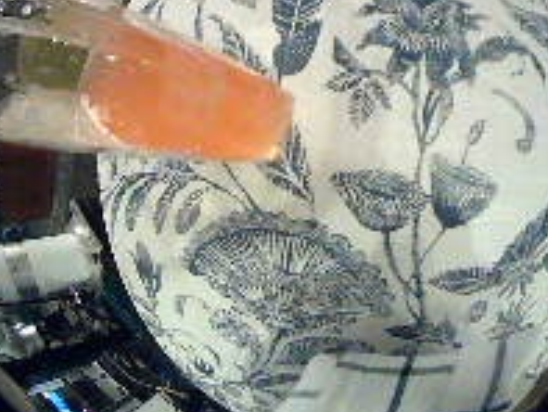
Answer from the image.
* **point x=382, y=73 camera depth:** 3 inches.
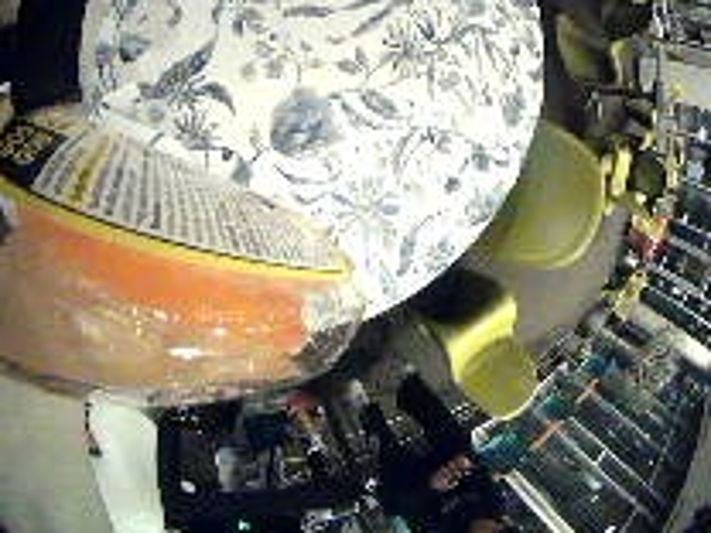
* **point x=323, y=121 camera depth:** 11 inches.
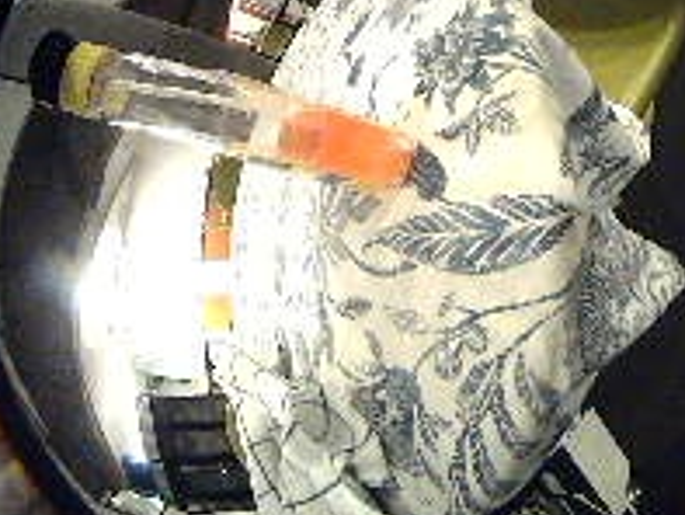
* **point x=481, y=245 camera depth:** 4 inches.
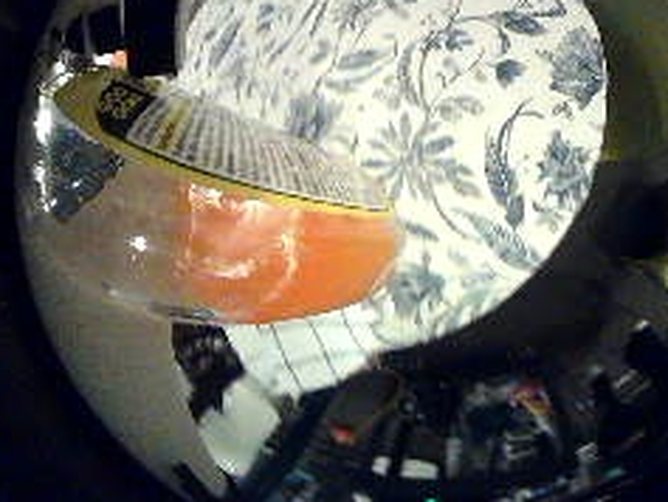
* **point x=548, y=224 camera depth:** 6 inches.
